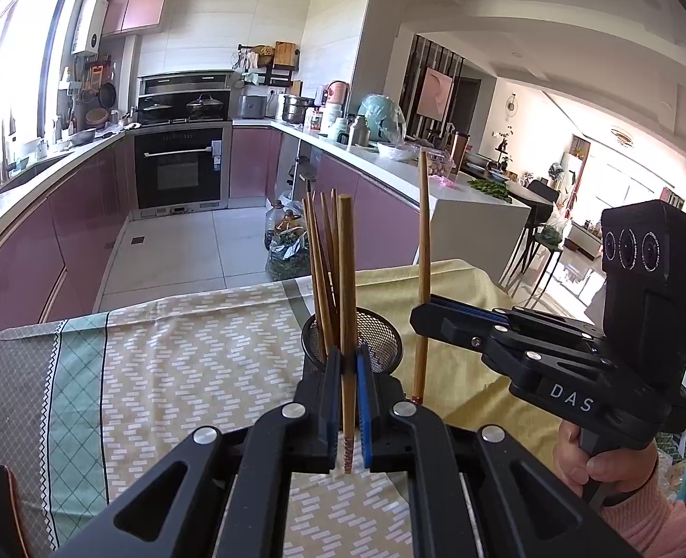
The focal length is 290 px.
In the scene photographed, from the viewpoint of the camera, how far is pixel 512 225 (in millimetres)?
1004

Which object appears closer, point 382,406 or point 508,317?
point 382,406

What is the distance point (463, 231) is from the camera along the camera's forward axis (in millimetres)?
863

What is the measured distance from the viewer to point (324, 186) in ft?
4.588

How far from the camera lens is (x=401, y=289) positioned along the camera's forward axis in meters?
0.485

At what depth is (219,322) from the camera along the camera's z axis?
14.06 inches

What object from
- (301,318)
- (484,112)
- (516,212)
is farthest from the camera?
(484,112)

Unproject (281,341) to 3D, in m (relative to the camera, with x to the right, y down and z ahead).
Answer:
(-0.078, 0.079, 0.354)

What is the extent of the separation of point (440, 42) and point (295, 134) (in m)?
2.897

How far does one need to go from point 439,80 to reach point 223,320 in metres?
4.053

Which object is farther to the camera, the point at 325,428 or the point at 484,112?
the point at 484,112

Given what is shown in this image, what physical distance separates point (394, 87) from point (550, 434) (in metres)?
3.680

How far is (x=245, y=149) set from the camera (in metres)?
2.135

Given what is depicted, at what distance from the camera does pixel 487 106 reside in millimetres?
3566

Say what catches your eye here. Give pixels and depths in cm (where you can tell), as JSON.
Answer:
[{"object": "oven", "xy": [181, 165], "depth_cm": 194.7}, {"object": "black mesh holder", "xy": [377, 338]}]

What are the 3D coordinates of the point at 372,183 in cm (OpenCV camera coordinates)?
(10.9, -35.0, 101.1)

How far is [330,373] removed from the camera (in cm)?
10.0

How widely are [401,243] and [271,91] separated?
7.904 ft
